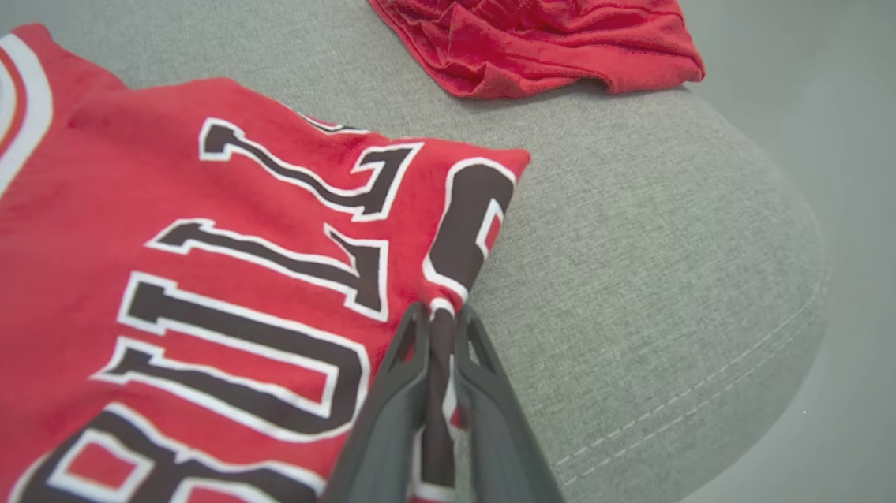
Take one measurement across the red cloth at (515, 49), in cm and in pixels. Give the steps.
Physical size ≈ 14.8 cm
Edges: (409, 49), (695, 49)
Size in the image = 695 - 409 = 286 px
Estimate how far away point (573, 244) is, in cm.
14.4
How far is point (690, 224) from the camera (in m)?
0.15
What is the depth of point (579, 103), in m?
0.19
